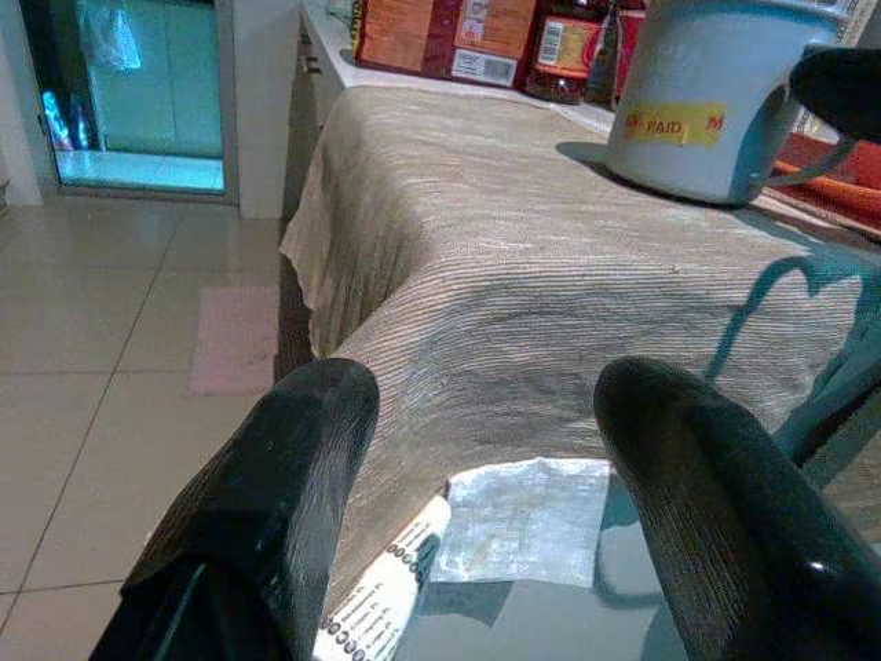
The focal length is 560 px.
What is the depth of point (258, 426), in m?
0.070
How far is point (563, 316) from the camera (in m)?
0.186
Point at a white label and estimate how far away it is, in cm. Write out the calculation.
Position in the image: (472, 65)
Edge pixels: (453, 62), (514, 73)
Apparent size = sqrt((514 - 453)^2 + (73 - 62)^2) = 62 px
Physical size: about 6.8 cm
Depth = focal length * physical size / apparent size = 560 * 6.8 / 62 = 61.4 cm
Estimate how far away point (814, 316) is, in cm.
21.7
